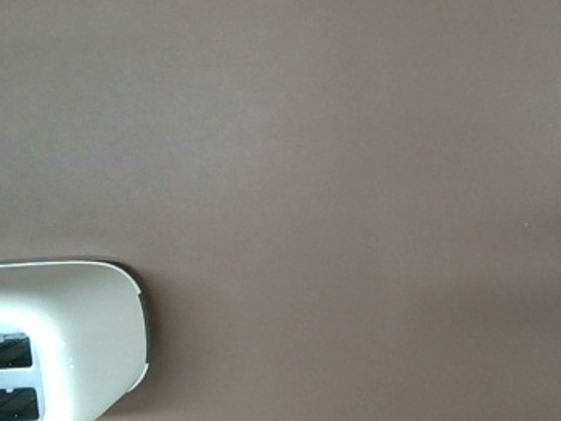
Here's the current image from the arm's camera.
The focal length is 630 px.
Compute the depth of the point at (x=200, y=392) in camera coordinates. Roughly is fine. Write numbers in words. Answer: Sixty-three centimetres
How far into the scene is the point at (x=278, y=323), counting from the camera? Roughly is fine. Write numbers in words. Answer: Sixty-two centimetres
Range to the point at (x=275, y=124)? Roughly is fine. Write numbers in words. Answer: Sixty-one centimetres
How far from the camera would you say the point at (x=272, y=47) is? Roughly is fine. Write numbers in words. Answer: Sixty centimetres
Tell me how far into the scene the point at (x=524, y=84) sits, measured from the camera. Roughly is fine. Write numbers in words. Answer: Fifty-seven centimetres
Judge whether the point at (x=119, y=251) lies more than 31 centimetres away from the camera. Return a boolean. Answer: True
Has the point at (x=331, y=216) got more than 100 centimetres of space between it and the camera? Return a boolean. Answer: False
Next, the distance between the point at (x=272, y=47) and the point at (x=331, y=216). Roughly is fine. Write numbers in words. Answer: Seventeen centimetres
